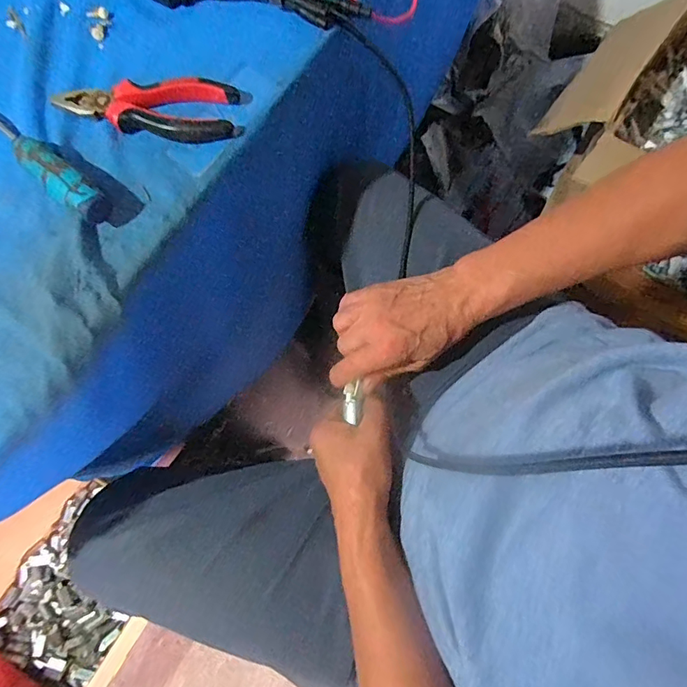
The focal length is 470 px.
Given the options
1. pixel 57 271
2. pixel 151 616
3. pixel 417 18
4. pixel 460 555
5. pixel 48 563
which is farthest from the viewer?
pixel 48 563

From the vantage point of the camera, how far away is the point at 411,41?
2.598 ft

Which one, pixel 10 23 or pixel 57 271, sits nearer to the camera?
pixel 57 271

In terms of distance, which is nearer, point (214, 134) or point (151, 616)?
point (214, 134)

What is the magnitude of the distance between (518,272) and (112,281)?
1.062ft

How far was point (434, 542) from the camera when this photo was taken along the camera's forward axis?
303 millimetres

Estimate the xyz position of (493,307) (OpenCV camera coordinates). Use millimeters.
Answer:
(124, -30, 384)

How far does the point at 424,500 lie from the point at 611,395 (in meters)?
0.145

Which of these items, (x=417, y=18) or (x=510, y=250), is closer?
(x=510, y=250)

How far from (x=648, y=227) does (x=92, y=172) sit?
0.439m

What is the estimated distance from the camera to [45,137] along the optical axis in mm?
402

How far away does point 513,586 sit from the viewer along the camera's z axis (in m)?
0.265

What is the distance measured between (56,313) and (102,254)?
0.059 meters

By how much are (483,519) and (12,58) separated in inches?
21.97

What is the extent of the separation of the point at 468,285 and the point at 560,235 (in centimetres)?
7.8

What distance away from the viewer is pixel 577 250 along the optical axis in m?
0.360

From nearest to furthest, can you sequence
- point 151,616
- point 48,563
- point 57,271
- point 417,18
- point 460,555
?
1. point 460,555
2. point 57,271
3. point 151,616
4. point 417,18
5. point 48,563

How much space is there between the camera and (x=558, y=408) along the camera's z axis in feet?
0.992

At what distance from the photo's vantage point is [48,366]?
0.353 meters

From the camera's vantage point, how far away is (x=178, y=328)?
582 mm

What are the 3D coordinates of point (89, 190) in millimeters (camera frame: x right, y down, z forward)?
(-197, -118, 362)

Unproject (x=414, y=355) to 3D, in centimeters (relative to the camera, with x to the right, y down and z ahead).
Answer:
(5.9, 1.0, 39.2)

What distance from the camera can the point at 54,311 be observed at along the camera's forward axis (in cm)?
36.4
